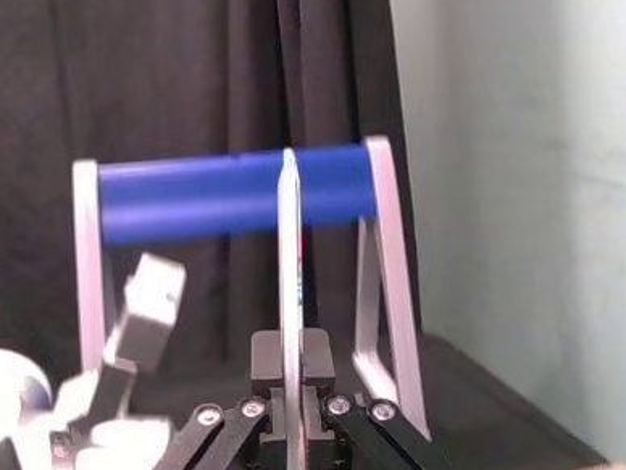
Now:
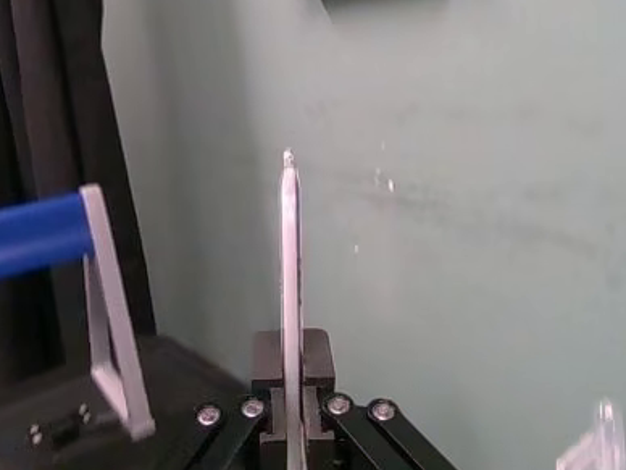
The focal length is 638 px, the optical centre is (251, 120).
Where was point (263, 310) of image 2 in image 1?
[551, 328]
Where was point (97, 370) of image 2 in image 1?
[361, 358]
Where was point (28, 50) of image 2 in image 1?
[311, 0]
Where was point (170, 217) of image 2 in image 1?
[442, 206]
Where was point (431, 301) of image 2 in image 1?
out of view
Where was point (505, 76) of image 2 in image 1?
out of view
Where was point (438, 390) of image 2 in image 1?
out of view
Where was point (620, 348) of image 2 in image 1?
out of view
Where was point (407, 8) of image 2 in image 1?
out of view
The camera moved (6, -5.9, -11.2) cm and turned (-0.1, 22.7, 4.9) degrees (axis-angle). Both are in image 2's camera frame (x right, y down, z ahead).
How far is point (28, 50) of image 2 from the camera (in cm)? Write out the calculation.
In image 1: (311, 0)
Lens distortion: small
With the camera's turn undone = (311, 0) rotated by (0.1, -22.7, -4.9) degrees = (41, 0)
Parallax in y = 0 − 50 = -50 px
Pixels from centre = 0 − 120 = -120 px
Depth = (focal length × move down − pixels from centre × move ahead) / parallax = (638 × (-5.9) − (-120) × (-11.2)) / (-50) = (-3764.2 − 1344) / (-50) = -5108.2 / (-50) = 102.2 cm
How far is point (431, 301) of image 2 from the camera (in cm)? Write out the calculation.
In image 1: out of view, so can't triangulate
Depth ≈ 88.1 cm
